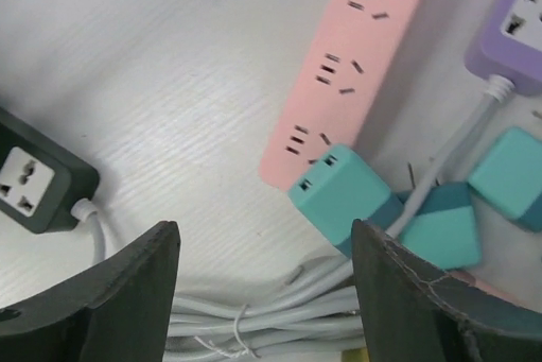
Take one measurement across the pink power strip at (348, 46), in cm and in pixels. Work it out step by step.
True size ~ 4.3 cm
Endpoints: (317, 32), (390, 65)
Size in pixels = sqrt((390 - 317)**2 + (65 - 32)**2) = 80 px
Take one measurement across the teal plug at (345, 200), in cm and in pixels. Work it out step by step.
True size ~ 4.1 cm
Endpoints: (318, 228), (374, 172)
Size in pixels = sqrt((374 - 318)**2 + (228 - 172)**2) = 79 px
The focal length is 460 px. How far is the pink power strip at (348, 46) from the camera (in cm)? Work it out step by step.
Distance = focal length * true size / size in pixels = 460 * 4.3 / 80 = 24.7 cm
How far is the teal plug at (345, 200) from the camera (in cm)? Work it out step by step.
Distance = focal length * true size / size in pixels = 460 * 4.1 / 79 = 23.9 cm
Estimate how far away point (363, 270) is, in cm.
12.6
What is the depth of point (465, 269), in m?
0.27
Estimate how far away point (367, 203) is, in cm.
23.8
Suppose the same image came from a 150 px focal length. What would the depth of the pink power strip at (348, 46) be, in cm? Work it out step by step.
Distance = focal length * true size / size in pixels = 150 * 4.3 / 80 = 8.1 cm
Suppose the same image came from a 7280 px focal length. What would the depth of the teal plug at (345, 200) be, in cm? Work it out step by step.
Distance = focal length * true size / size in pixels = 7280 * 4.1 / 79 = 377.8 cm
